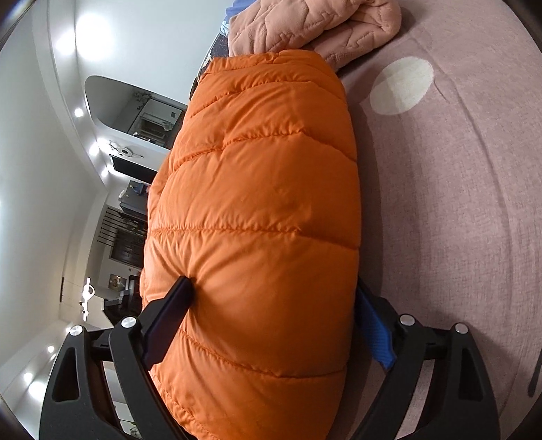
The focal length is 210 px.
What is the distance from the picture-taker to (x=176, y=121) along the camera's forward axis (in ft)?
11.084

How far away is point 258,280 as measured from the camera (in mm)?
83

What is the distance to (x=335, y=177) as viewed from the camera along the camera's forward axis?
10.1cm

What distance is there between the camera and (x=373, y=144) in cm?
14.6

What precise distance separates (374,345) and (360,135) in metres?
0.157

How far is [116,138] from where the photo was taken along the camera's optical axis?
2.429 meters

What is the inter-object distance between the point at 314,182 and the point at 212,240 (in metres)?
0.054

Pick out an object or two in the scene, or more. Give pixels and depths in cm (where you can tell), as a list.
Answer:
- jacket (259, 219): 8.9 cm
- bed cover (464, 219)
- folded pink quilted garment (308, 24)

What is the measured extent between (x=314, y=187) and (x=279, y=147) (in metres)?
0.026

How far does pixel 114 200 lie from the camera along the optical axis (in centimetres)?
384.1

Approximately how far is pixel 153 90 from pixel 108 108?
1.622m

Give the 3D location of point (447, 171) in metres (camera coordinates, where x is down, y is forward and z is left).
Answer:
(-0.027, 0.087, -0.100)

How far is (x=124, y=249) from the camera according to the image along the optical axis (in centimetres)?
446.3

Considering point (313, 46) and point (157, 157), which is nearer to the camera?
point (313, 46)

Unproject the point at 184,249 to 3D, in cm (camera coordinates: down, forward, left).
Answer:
(1.6, 10.5, 4.5)

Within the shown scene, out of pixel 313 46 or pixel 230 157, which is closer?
pixel 230 157

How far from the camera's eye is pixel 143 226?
15.357 feet

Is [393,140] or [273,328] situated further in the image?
[393,140]
